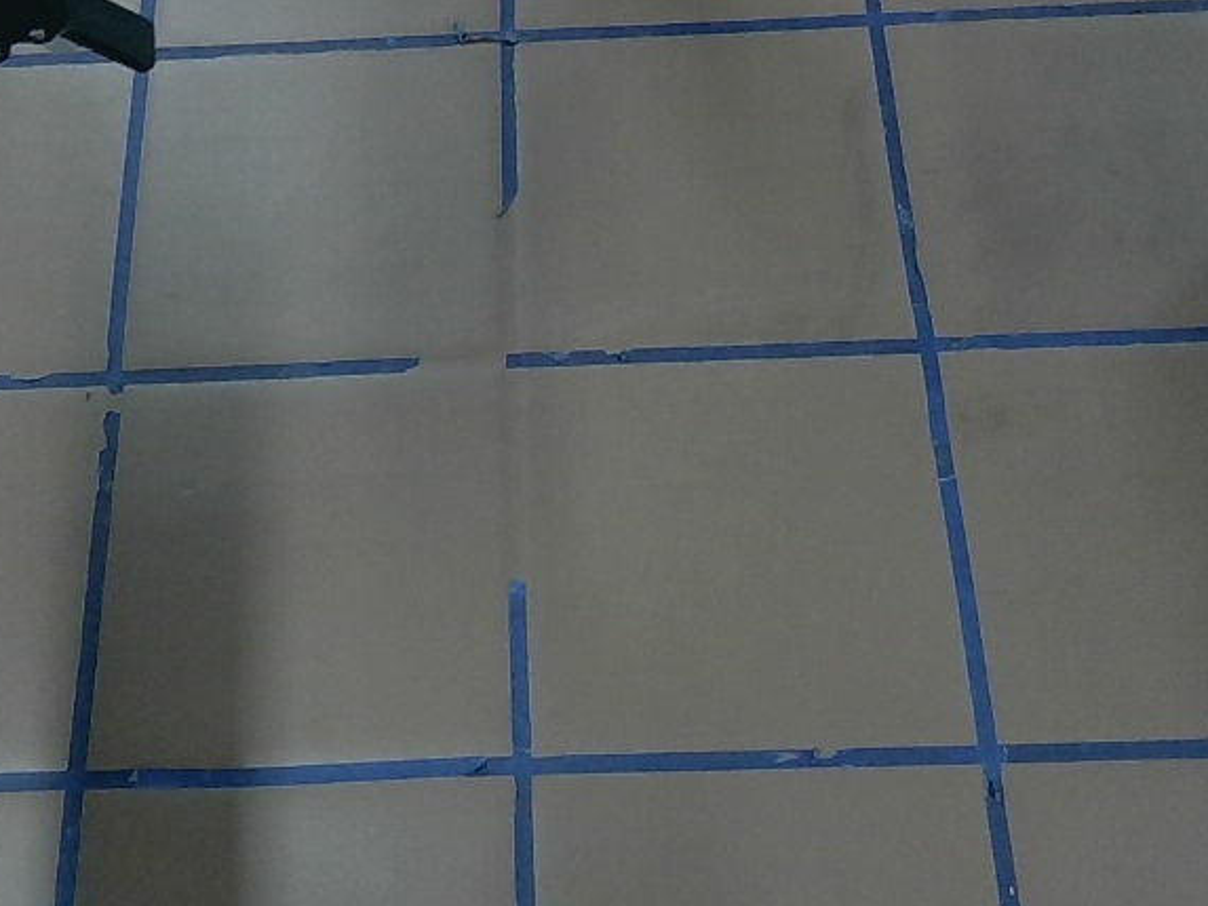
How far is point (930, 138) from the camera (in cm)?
93.6
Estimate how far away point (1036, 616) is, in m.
0.80
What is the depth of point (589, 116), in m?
0.95
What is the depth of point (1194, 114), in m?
0.93
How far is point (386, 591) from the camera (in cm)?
83.0
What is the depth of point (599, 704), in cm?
79.7
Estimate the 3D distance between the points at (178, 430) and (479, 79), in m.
0.30
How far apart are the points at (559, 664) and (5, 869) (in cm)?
31.3
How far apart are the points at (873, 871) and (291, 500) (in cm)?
37.4
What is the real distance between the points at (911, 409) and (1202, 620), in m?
0.19
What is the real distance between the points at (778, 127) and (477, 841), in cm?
48.0
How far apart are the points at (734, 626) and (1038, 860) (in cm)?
19.0
